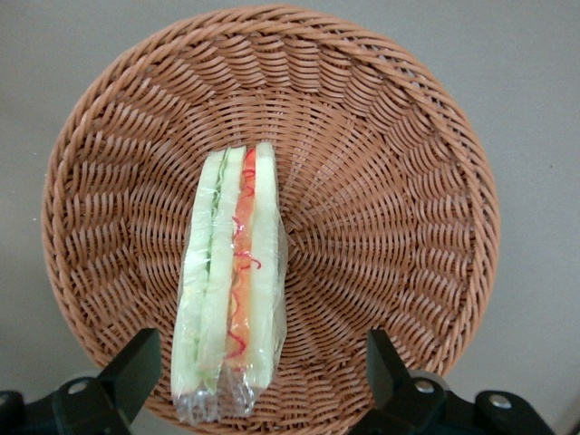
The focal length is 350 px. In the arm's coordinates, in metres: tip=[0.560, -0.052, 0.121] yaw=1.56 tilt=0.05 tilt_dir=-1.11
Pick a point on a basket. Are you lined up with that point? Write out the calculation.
Basket: at (390, 201)
Where the gripper would land: (269, 320)
Offset right in the picture ~ 0.079 m
Offset up in the picture ~ 0.048 m
Picture right, in the arm's axes = (cos(yaw), sin(yaw)) = (cos(1.56), sin(1.56)) = (0.011, 1.000)
Picture up, in the arm's axes = (-sin(yaw), cos(yaw)) = (-1.000, 0.011)
Move = offset right * picture right + offset up * picture up = 0.079 * (0.011, 1.000) + 0.048 * (-1.000, 0.011) = (-0.047, 0.080) m
Goal = tip + move = (0.560, -0.052) + (-0.047, 0.080) = (0.513, 0.028) m
Length of the move = sqrt((-0.047)**2 + 0.080**2) = 0.093 m
Lined up (within 0.02 m)? 0.093 >= 0.02, so no
